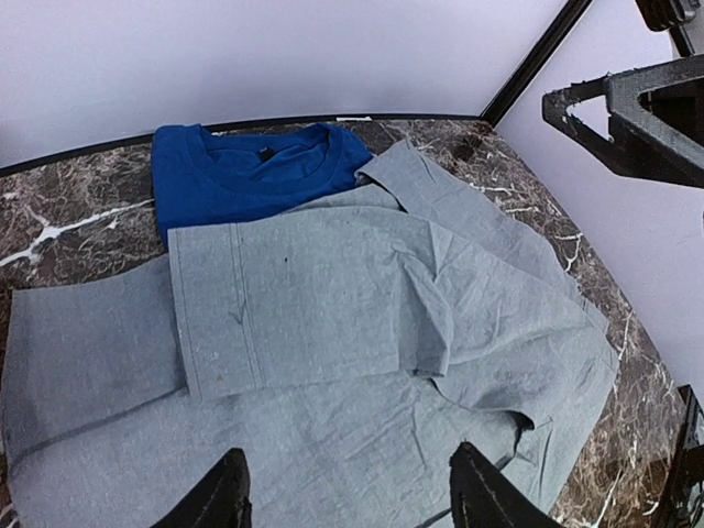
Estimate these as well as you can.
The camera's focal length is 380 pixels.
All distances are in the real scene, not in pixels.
1. how far between the point at (616, 367) and the point at (110, 160)
No need to be exact. Say it as you would aloud.
Sixty-four centimetres.
2. How far does the point at (616, 367) lie from the point of view of this shot? No need to be exact. Say it as you would aloud.
Forty centimetres.
3. Give me the depth of the point at (253, 287). No need to be exact. Say it as you would aloud.
Twenty-five centimetres.
4. How far off is the point at (110, 160) from whoever took this picture? No need to be exact. Say it as you would aloud.
Thirty-one centimetres.
5. In terms of depth, which comes first from the camera: the point at (196, 98) or the point at (30, 336)?
The point at (30, 336).
